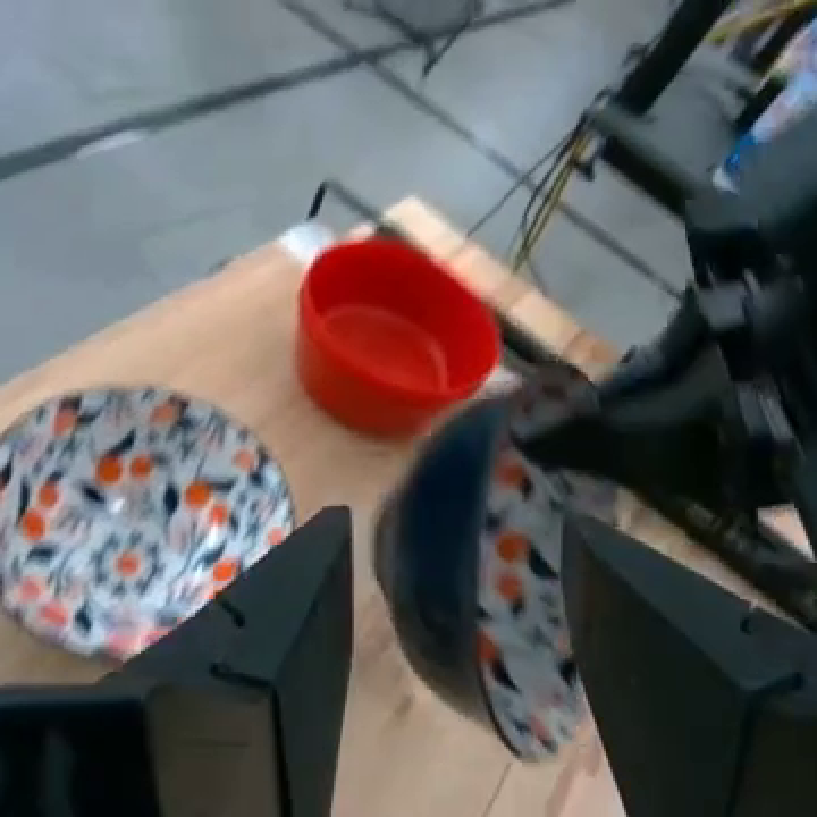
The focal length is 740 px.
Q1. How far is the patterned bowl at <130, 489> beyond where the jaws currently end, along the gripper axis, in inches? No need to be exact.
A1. 8 inches

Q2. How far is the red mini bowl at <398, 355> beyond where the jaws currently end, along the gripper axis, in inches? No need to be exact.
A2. 14 inches

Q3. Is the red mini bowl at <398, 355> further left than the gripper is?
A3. Yes

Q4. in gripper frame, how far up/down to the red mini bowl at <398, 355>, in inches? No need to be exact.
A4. Down 3 inches

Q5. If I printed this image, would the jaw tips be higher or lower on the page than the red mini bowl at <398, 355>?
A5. Lower

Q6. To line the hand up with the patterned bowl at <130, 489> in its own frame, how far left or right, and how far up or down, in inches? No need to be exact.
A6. Left 5 inches, down 3 inches

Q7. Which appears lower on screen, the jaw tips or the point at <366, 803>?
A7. The point at <366, 803>

